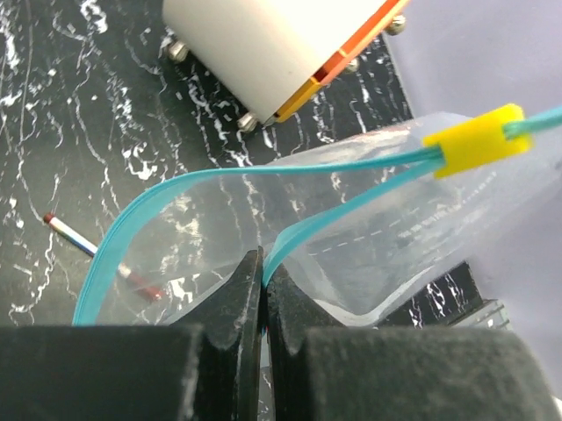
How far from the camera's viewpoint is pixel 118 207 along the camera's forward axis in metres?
0.408

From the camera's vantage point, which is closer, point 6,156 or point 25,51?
point 6,156

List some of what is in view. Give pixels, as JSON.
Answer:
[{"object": "teal zipper", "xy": [168, 188]}, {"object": "yellow slider", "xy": [475, 139]}]

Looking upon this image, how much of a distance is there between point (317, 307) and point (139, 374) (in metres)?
0.064

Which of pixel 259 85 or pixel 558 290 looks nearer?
pixel 259 85

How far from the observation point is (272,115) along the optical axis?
0.422 meters

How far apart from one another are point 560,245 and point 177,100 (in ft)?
2.064

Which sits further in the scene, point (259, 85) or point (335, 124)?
point (335, 124)

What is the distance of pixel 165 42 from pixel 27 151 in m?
0.226

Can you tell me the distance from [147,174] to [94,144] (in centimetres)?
6.4

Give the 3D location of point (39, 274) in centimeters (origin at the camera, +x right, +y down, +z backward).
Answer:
(-23.2, 6.2, -35.3)

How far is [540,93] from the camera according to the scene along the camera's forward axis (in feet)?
1.978

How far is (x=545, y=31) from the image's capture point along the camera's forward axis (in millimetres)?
584

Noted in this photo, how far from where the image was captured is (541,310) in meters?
0.662

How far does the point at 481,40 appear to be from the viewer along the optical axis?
2.159ft

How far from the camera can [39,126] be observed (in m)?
0.387

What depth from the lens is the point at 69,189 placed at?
0.386m

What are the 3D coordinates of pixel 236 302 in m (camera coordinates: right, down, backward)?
(-0.011, 0.023, -0.094)
